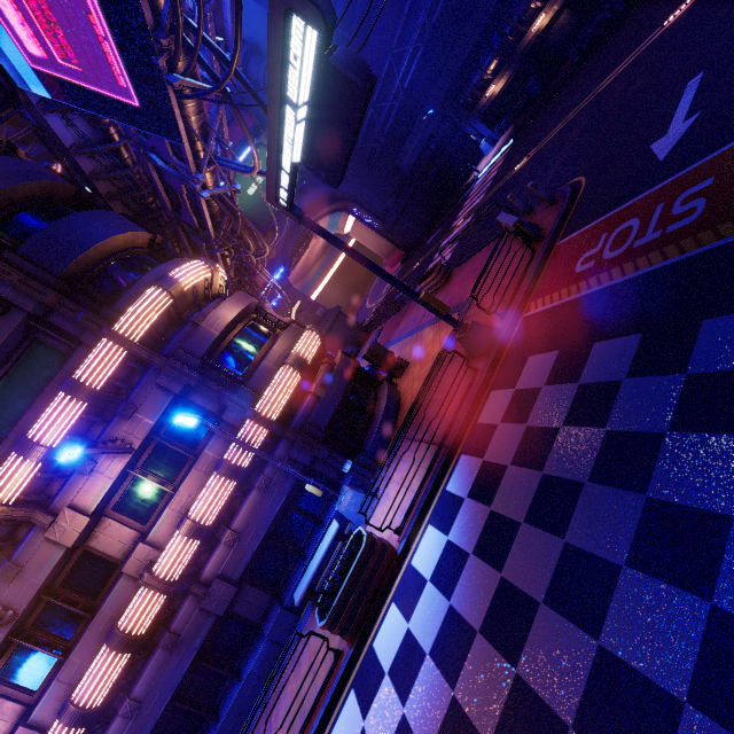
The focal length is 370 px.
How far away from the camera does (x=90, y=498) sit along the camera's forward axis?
10.6 meters

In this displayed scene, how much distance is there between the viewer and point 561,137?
53.3 feet

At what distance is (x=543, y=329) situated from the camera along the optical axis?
892 cm

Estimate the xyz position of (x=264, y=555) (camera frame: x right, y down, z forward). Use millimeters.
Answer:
(-3457, 6353, 12359)

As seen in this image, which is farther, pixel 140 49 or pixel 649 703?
pixel 140 49

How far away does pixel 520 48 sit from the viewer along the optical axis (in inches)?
950

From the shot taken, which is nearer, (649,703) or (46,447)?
(649,703)

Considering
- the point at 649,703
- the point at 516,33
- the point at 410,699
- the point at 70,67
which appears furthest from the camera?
the point at 516,33

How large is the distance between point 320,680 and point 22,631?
342 inches

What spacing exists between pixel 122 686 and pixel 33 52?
16.6 m

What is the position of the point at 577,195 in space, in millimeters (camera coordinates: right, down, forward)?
(6550, -5336, 11422)

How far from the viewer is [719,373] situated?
4699 millimetres

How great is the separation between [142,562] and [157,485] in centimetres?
214

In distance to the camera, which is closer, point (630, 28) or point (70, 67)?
point (70, 67)

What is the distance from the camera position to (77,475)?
10617mm

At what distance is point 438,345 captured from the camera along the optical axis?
47.9 ft

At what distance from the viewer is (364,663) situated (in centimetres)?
786

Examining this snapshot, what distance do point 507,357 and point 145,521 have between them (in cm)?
1200

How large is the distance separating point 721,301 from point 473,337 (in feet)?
18.1

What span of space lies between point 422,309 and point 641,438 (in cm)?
1614

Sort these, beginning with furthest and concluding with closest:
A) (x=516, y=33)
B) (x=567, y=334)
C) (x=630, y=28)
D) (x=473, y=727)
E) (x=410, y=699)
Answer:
1. (x=516, y=33)
2. (x=630, y=28)
3. (x=567, y=334)
4. (x=410, y=699)
5. (x=473, y=727)

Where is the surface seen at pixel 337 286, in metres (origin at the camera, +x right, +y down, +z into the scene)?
(-5.97, -16.51, 74.94)

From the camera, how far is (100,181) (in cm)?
1525
